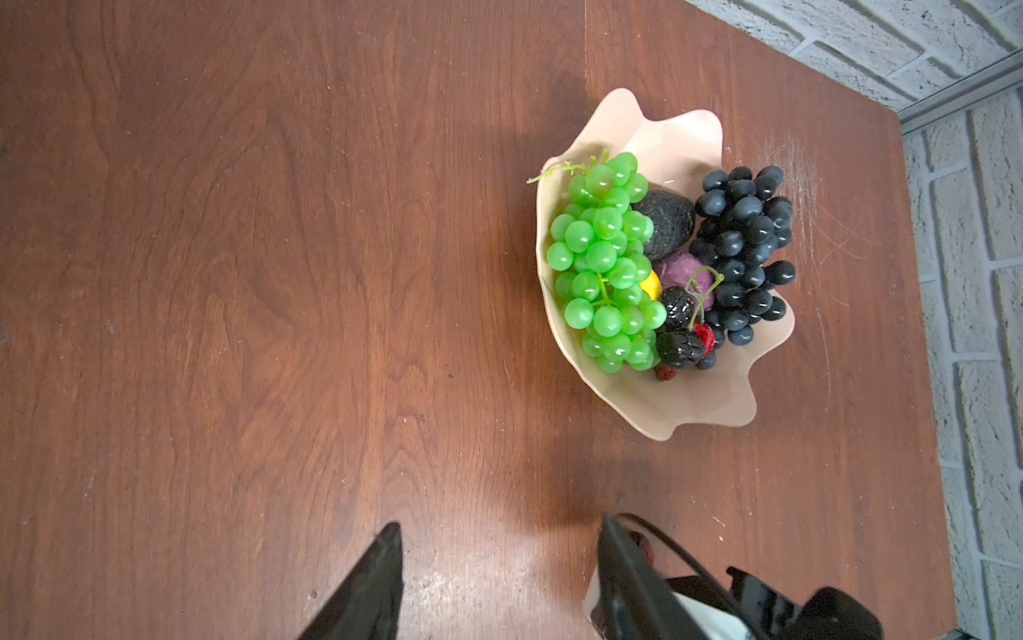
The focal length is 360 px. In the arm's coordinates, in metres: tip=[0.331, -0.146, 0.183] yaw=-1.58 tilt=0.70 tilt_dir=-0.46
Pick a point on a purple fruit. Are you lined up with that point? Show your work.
Purple fruit: pixel (686, 268)
Going straight down, the gripper lands at: (415, 446)
Offset right in the image ≈ 0.202 m
Offset up in the image ≈ 0.126 m
Image right, in the arm's axes = (cos(yaw), sin(yaw)) = (cos(-1.58), sin(-1.58)) = (-0.009, -1.000)
Image up, in the arm's axes = (-sin(yaw), cos(yaw)) = (1.000, -0.009)
Move = offset right × image right + offset up × image up = 0.202 × (-0.009, -1.000) + 0.126 × (1.000, -0.009) = (0.124, -0.203) m
Target = tip + move = (0.331, -0.146) + (0.124, -0.203) = (0.455, -0.349) m
Distance to move = √(0.124² + (-0.203)²) = 0.238 m
Lined up (within 0.02 m)? 0.238 ≥ 0.02, so no
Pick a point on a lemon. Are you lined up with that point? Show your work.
Lemon: pixel (651, 286)
Going straight down, the gripper lands at: (415, 446)
Offset right in the image ≈ 0.160 m
Offset up in the image ≈ 0.106 m
Image right, in the arm's axes = (cos(yaw), sin(yaw)) = (cos(-1.58), sin(-1.58)) = (-0.009, -1.000)
Image up, in the arm's axes = (-sin(yaw), cos(yaw)) = (1.000, -0.009)
Move = offset right × image right + offset up × image up = 0.160 × (-0.009, -1.000) + 0.106 × (1.000, -0.009) = (0.105, -0.161) m
Target = tip + move = (0.331, -0.146) + (0.105, -0.161) = (0.436, -0.307) m
Distance to move = √(0.105² + (-0.161)²) = 0.192 m
Lined up (within 0.02 m)? 0.192 ≥ 0.02, so no
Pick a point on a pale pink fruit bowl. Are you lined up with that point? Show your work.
Pale pink fruit bowl: pixel (664, 132)
Going straight down, the gripper lands at: (415, 446)
Offset right in the image ≈ 0.187 m
Offset up in the image ≈ 0.234 m
Image right, in the arm's axes = (cos(yaw), sin(yaw)) = (cos(-1.58), sin(-1.58)) = (-0.009, -1.000)
Image up, in the arm's axes = (-sin(yaw), cos(yaw)) = (1.000, -0.009)
Move = offset right × image right + offset up × image up = 0.187 × (-0.009, -1.000) + 0.234 × (1.000, -0.009) = (0.232, -0.189) m
Target = tip + move = (0.331, -0.146) + (0.232, -0.189) = (0.563, -0.335) m
Distance to move = √(0.232² + (-0.189)²) = 0.299 m
Lined up (within 0.02 m)? 0.299 ≥ 0.02, so no
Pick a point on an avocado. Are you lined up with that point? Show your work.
Avocado: pixel (664, 222)
Going straight down, the gripper lands at: (415, 446)
Offset right in the image ≈ 0.173 m
Offset up in the image ≈ 0.154 m
Image right, in the arm's axes = (cos(yaw), sin(yaw)) = (cos(-1.58), sin(-1.58)) = (-0.009, -1.000)
Image up, in the arm's axes = (-sin(yaw), cos(yaw)) = (1.000, -0.009)
Move = offset right × image right + offset up × image up = 0.173 × (-0.009, -1.000) + 0.154 × (1.000, -0.009) = (0.152, -0.174) m
Target = tip + move = (0.331, -0.146) + (0.152, -0.174) = (0.483, -0.320) m
Distance to move = √(0.152² + (-0.174)²) = 0.231 m
Lined up (within 0.02 m)? 0.231 ≥ 0.02, so no
